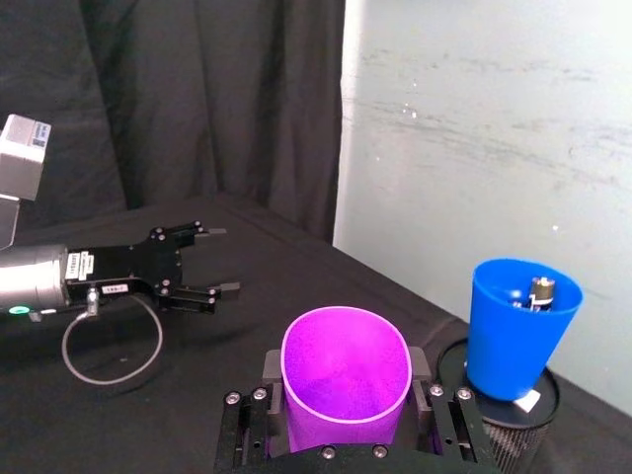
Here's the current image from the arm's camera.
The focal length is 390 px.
(1) Would you say the point at column 410, row 52 or the point at column 195, row 388 is farther from the camera?
A: the point at column 195, row 388
B: the point at column 410, row 52
Solution: B: the point at column 410, row 52
(2) Let me know the depth of the point at column 493, row 145.
A: 3.9 inches
B: 7.5 inches
C: 27.6 inches
D: 14.4 inches
Solution: C: 27.6 inches
(3) How far off is the point at column 398, row 358 from whoever took this picture?
A: 9.3 inches
B: 14.3 inches
C: 6.1 inches
Solution: C: 6.1 inches
(4) Ranking the point at column 24, row 310 and the point at column 229, row 447 by distance from the camera, which comes out farther?
A: the point at column 24, row 310
B: the point at column 229, row 447
Solution: A: the point at column 24, row 310
